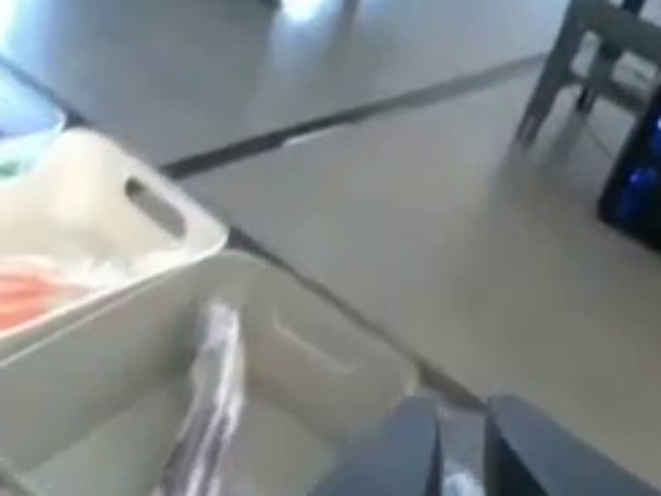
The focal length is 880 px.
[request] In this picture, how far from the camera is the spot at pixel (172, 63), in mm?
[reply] 2835 mm
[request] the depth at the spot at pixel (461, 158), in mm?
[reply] 2882 mm
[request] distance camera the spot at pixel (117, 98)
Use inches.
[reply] 100.7 in
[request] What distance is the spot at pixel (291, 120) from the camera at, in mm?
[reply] 2752 mm
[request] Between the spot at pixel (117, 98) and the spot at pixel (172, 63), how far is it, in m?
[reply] 0.334 m
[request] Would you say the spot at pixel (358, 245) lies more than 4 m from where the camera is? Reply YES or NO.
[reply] NO
